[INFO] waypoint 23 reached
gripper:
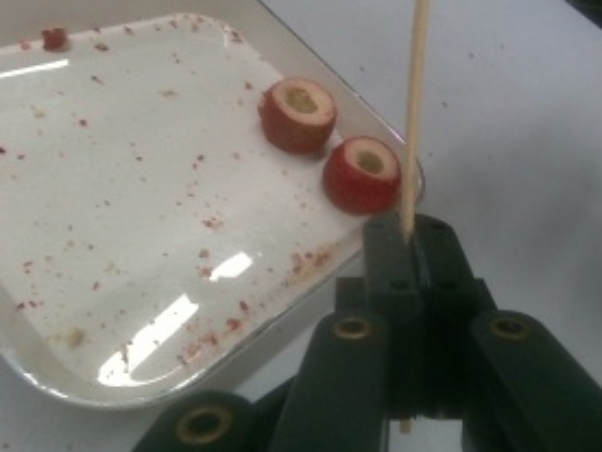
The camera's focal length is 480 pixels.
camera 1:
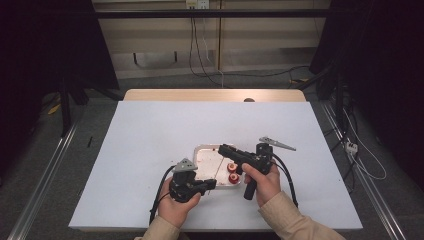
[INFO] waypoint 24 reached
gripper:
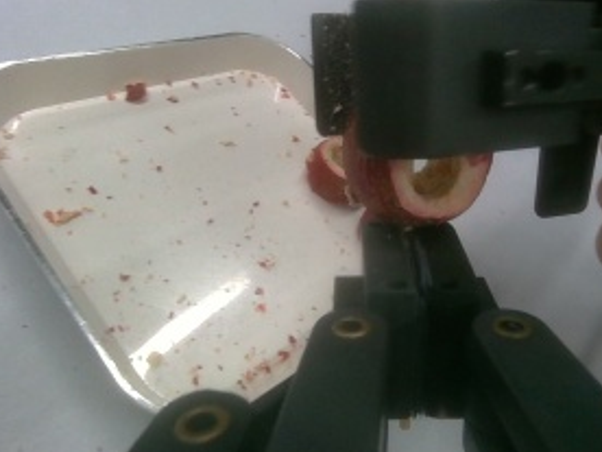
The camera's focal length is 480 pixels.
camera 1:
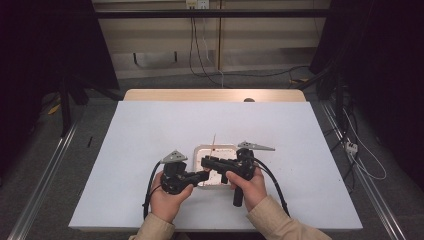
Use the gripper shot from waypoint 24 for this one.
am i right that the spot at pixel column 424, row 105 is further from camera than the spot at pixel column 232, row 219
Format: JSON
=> {"value": false}
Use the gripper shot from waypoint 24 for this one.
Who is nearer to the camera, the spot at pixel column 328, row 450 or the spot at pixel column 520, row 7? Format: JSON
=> {"value": "spot at pixel column 328, row 450"}
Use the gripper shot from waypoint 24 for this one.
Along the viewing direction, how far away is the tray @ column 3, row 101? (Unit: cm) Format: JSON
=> {"value_cm": 18.2}
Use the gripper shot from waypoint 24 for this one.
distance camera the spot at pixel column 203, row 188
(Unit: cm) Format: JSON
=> {"value_cm": 19.7}
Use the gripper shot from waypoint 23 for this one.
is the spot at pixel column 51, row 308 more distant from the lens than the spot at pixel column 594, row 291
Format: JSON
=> {"value": false}
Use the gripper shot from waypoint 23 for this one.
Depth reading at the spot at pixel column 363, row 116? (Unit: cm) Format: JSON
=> {"value_cm": 20.1}
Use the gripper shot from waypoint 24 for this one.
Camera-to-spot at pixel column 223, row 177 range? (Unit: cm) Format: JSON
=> {"value_cm": 20.4}
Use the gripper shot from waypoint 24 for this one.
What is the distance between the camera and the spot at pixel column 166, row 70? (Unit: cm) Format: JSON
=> {"value_cm": 22.1}
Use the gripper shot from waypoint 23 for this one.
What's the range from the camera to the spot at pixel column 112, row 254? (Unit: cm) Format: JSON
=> {"value_cm": 15.0}
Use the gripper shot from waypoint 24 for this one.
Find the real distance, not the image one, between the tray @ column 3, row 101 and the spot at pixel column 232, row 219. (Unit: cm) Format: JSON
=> {"value_cm": 9.0}
